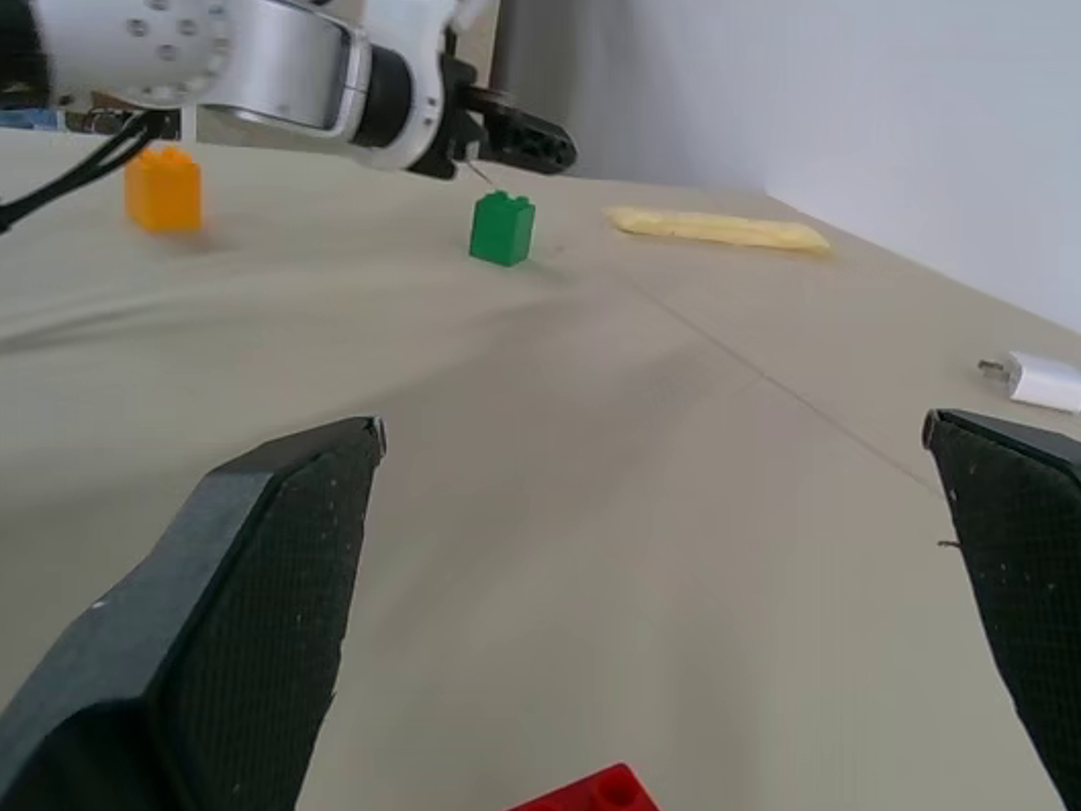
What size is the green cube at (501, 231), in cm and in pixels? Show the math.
Actual span ≈ 4.7 cm
Opposite edges: (497, 265), (507, 194)
Span in the image = √((507 − 497)² + (265 − 194)²) = 72 px
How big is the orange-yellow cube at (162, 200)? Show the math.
Actual span ≈ 4.3 cm
Opposite edges: (161, 152), (164, 231)
Span in the image = √((164 − 161)² + (231 − 152)²) = 79 px
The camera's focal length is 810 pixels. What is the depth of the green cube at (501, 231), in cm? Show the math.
Depth = focal length × actual span / span in the image = 810 × 4.7 / 72 = 52.9 cm
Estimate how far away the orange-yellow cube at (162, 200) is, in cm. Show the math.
Depth = focal length × actual span / span in the image = 810 × 4.3 / 79 = 44.1 cm
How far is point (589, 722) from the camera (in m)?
0.201
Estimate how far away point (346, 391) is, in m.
0.329
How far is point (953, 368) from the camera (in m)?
0.509
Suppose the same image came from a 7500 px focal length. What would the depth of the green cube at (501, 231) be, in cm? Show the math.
Depth = focal length × actual span / span in the image = 7500 × 4.7 / 72 = 489.6 cm
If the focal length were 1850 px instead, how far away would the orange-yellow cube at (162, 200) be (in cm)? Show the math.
Depth = focal length × actual span / span in the image = 1850 × 4.3 / 79 = 100.7 cm
